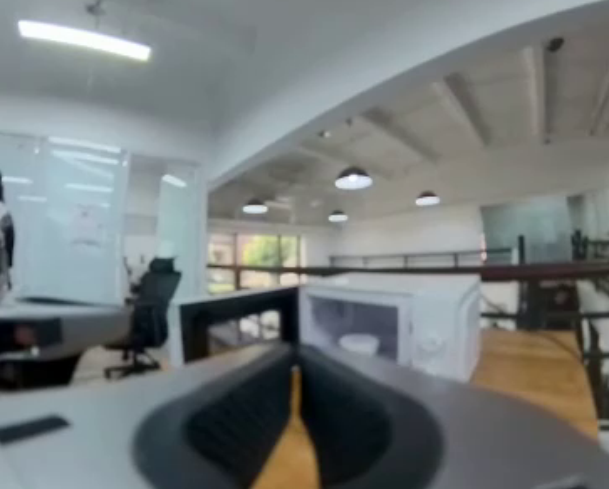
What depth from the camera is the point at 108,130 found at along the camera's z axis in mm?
2401

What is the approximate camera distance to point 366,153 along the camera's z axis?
5174 mm

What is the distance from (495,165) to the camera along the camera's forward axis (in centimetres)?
435.8

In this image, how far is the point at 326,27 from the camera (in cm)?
166.5

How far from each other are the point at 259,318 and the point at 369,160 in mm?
5501

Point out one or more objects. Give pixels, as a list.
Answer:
- microwave (398,321)

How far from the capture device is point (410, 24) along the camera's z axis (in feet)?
3.827

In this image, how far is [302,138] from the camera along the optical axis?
2126mm

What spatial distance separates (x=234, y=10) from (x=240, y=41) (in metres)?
0.354

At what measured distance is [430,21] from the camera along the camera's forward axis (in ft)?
3.526

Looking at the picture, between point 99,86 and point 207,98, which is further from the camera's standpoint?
point 207,98

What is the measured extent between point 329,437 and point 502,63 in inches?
168.54

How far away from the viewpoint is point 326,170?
5763mm

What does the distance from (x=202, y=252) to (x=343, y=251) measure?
358.7 centimetres

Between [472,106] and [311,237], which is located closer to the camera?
[472,106]

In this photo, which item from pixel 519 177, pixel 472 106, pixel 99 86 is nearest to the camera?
pixel 99 86

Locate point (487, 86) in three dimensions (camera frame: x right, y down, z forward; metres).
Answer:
(2.774, -2.297, 2.894)

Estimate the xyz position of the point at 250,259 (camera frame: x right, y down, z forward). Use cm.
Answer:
(-118.8, 34.2, 550.9)
